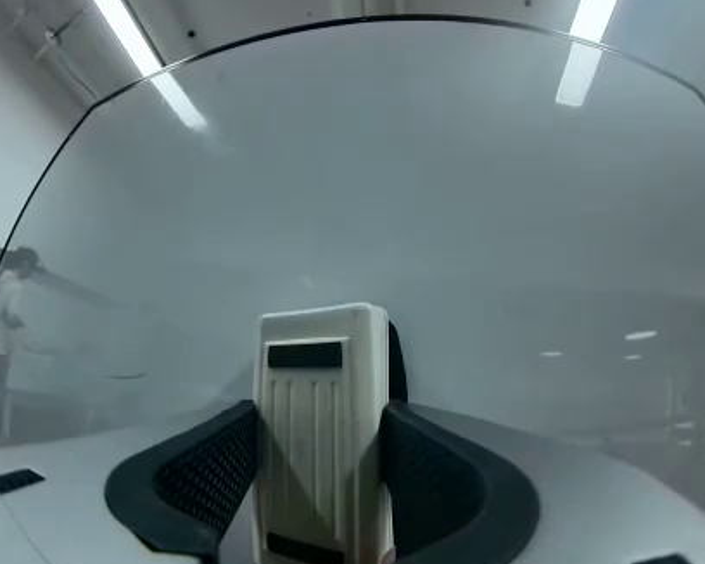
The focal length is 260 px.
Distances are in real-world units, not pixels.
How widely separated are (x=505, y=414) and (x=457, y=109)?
19.2 centimetres

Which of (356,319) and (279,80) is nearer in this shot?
(356,319)

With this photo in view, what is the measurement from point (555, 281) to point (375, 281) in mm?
92

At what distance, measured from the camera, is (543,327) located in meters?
0.110

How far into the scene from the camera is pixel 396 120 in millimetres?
166

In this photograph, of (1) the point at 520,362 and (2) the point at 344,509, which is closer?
(2) the point at 344,509

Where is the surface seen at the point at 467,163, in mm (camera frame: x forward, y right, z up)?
(146, 71, 72)

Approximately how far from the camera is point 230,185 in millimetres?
166

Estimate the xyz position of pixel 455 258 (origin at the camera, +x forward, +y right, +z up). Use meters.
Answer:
(0.128, 0.052, 0.011)

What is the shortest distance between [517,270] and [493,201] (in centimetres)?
4.2

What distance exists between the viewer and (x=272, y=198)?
0.156 metres

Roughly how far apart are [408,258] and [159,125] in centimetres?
30.8

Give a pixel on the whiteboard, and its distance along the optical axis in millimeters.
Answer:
[470,225], 132 millimeters

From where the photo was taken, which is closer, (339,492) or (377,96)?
(339,492)

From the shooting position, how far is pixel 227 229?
0.154 metres

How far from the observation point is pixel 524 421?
0.098 m

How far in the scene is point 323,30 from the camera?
0.785 ft

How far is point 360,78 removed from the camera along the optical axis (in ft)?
0.622
